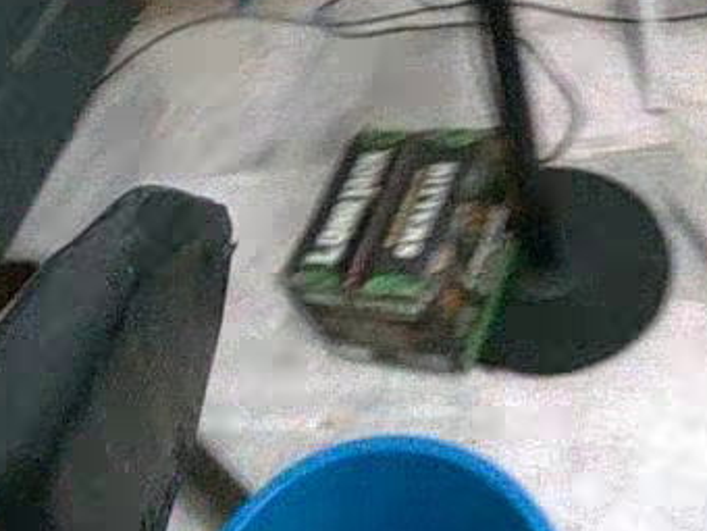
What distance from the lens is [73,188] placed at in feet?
4.290

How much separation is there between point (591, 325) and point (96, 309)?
0.872 m

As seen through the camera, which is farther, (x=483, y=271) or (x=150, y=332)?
(x=483, y=271)

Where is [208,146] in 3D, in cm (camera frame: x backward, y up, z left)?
(-128.3, 17.8, 21.5)

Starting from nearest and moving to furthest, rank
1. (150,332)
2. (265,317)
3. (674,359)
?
(150,332), (674,359), (265,317)

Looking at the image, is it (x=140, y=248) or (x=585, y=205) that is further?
(x=585, y=205)

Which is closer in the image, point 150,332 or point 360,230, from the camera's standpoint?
point 150,332

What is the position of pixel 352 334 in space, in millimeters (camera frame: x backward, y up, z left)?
(-934, -73, 0)

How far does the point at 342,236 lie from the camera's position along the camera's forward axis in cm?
91.1

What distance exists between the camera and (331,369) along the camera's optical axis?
98.7 cm

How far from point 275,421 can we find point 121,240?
2.977 feet

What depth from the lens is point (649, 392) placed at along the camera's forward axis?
85.4 centimetres

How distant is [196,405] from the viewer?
0.321 ft

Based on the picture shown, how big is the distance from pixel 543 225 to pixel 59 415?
868 millimetres

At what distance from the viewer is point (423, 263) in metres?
0.842

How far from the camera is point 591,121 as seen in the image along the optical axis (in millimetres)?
1079

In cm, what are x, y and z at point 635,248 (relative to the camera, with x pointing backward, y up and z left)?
(-93.2, 1.8, -31.6)

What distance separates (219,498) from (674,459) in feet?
1.419

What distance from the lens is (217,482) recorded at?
831mm

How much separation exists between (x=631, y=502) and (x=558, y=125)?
1.630 feet

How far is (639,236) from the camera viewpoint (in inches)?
36.94

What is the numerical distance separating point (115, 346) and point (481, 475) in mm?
568

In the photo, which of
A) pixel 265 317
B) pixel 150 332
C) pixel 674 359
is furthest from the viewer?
pixel 265 317
